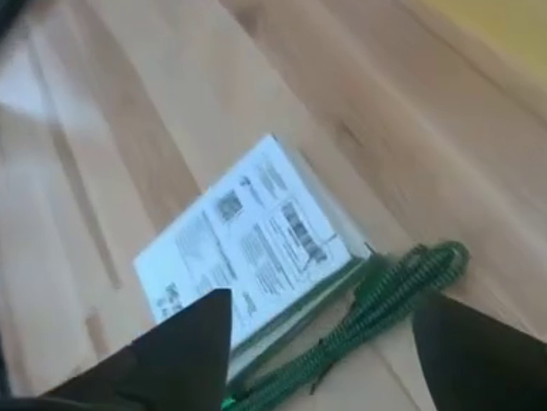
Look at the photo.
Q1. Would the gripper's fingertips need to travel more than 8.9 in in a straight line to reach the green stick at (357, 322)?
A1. No.

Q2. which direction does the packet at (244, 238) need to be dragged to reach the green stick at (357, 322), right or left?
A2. Right.

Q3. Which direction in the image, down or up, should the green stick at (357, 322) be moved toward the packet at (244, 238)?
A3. Up.

